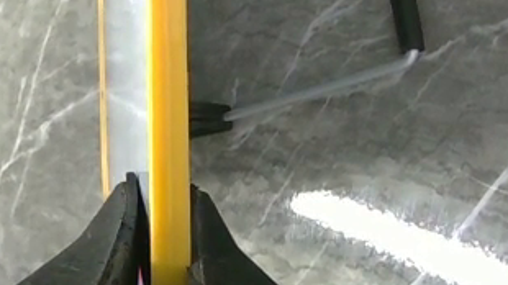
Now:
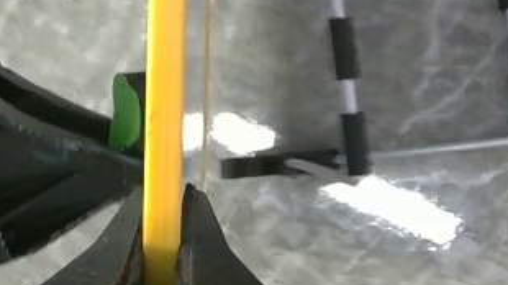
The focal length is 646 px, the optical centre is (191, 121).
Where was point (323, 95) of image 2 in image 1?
[225, 18]
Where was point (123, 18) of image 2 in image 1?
out of view
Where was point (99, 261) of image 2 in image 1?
on the gripper
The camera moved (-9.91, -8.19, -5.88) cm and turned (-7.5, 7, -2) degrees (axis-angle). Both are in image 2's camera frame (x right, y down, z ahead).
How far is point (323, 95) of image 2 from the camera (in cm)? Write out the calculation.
Match in image 1: (225, 18)
Lens distortion: small
Corrected for the turn = (225, 18) rotated by (7.5, -7, 2) degrees = (151, -71)
Disparity in x = 151 - 323 = -172 px
Pixels from centre = 151 - 191 = -40 px
Depth = (focal length * move right - pixels from centre * move ahead) / disparity = (646 * (-9.91) - (-40) * (-5.88)) / (-172) = (-6401.86 - 235.2) / (-172) = -6637.06 / (-172) = 38.6 cm
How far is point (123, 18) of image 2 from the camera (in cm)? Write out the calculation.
Match in image 1: out of view, so can't triangulate
Depth ≈ 47.8 cm
